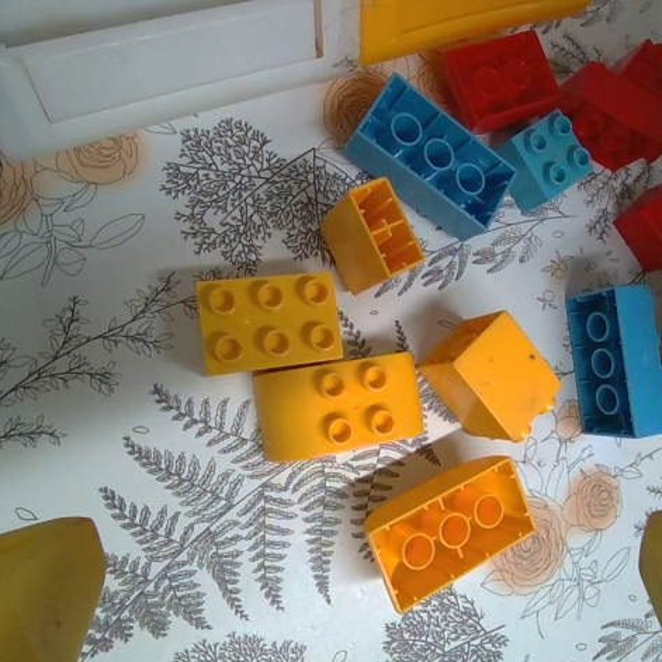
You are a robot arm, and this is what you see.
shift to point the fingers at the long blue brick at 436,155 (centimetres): right 2.7 and up 4.2
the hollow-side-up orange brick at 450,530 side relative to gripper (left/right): right
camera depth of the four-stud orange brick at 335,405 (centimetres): 19.3
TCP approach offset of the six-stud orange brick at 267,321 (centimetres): 10.1
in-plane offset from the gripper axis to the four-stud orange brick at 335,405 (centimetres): left 1.2 and down 3.4
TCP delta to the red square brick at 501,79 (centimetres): right 5.5, up 7.0 and forward 18.3
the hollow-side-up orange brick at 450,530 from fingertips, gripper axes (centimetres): right 3.1, down 8.3 and forward 8.4
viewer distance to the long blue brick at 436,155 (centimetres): 22.0
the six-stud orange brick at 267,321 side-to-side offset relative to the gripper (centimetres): left 3.5
